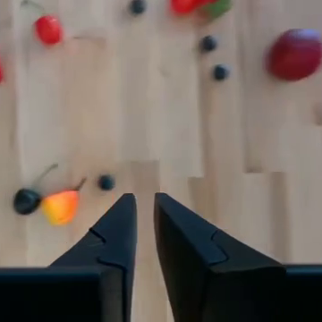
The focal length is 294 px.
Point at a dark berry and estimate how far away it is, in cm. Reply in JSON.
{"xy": [27, 201], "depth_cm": 26.4}
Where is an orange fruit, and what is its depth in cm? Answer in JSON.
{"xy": [59, 207], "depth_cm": 25.9}
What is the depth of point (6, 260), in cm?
28.2
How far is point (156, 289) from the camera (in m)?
0.29
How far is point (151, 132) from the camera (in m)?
0.29
